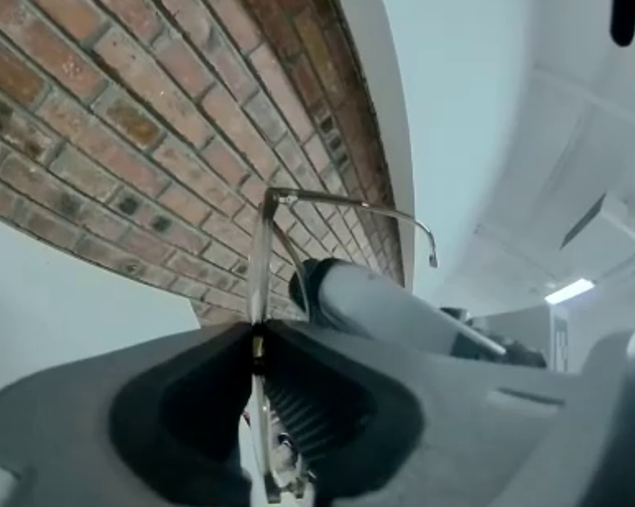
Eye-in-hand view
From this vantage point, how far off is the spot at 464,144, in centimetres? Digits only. 77.5
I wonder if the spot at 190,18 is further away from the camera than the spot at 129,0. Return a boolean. True
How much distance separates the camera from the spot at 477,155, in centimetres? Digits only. 94.0
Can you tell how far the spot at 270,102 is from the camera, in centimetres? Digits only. 40.8
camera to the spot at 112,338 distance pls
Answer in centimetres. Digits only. 32.3
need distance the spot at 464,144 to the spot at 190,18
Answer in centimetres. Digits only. 88.5
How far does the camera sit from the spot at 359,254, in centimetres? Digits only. 120.3
